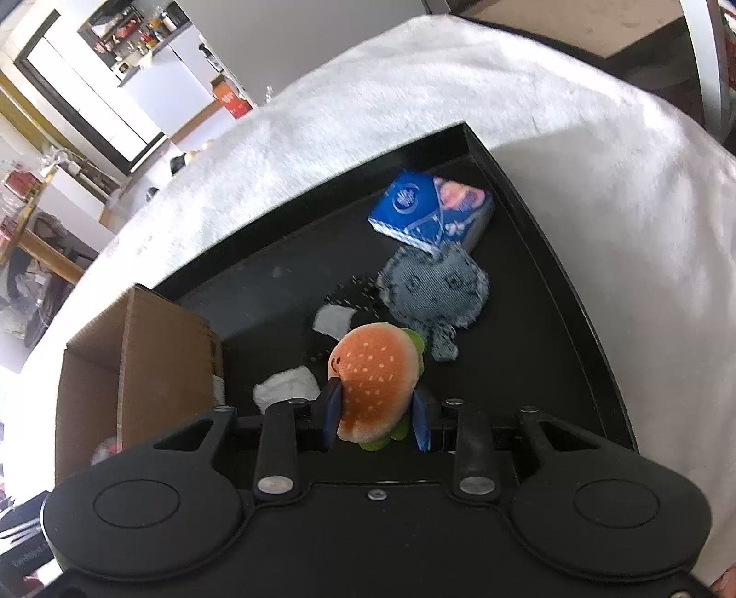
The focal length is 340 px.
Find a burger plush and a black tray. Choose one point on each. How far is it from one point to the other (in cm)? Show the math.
Burger plush: at (376, 360), depth: about 13.2 cm
Black tray: at (532, 347), depth: about 16.3 cm
Offset across the image: about 8.0 cm
Depth offset = 16.3 - 13.2 = 3.1 cm
Total distance = sqrt(offset across the image^2 + depth offset^2) = sqrt(8.0^2 + 3.1^2) = 8.6 cm
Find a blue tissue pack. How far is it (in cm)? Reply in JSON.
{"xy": [422, 210], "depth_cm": 20.3}
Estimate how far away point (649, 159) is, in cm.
16.5
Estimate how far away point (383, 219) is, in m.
0.214
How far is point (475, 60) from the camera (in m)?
0.305
